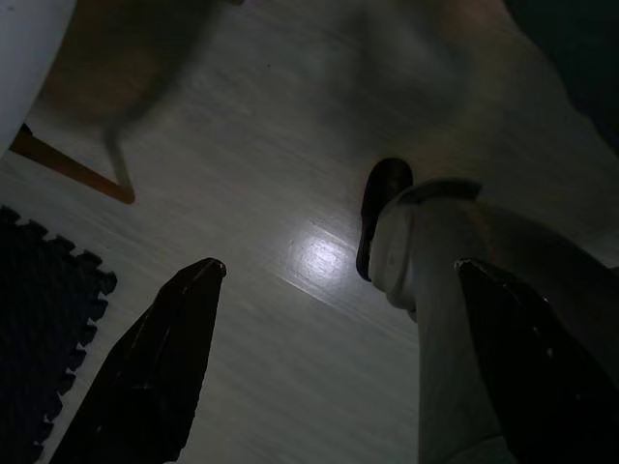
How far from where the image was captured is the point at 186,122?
58.5 centimetres

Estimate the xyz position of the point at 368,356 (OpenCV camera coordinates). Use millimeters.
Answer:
(91, 203, 638)

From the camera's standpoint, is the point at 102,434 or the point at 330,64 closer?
the point at 102,434

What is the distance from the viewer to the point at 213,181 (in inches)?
23.53

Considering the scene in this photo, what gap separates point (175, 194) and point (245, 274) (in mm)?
163

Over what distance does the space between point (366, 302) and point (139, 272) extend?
0.364m

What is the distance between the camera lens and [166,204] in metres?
0.608

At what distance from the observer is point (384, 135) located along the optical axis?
1.869 feet

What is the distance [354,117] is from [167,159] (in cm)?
28.7

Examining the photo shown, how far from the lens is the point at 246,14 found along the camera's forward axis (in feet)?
1.831

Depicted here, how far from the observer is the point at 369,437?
657mm

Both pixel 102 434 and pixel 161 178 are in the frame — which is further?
pixel 161 178

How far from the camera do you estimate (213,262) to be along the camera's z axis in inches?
4.21

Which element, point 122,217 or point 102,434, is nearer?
point 102,434

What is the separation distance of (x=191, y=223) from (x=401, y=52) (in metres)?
0.397

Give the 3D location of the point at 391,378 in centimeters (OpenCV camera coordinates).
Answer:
(12.7, 24.0, 64.0)

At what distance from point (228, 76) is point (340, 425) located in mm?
582

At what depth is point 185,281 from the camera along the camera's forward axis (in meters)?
0.091

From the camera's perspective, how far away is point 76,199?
2.019 ft

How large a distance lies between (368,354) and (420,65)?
445mm

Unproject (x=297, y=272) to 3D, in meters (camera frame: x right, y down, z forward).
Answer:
(-0.024, 0.064, 0.621)
